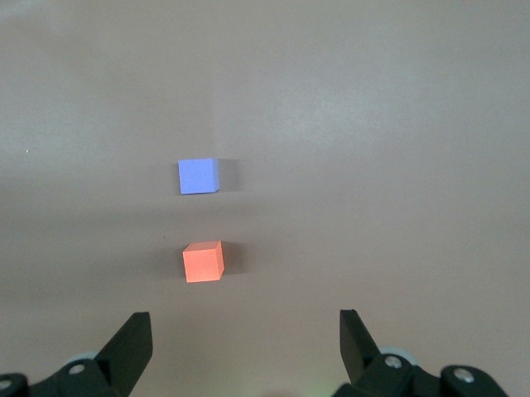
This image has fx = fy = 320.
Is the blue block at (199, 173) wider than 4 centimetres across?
yes
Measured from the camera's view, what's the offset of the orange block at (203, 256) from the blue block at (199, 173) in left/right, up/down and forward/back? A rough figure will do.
0 centimetres right, 15 centimetres down, 3 centimetres forward
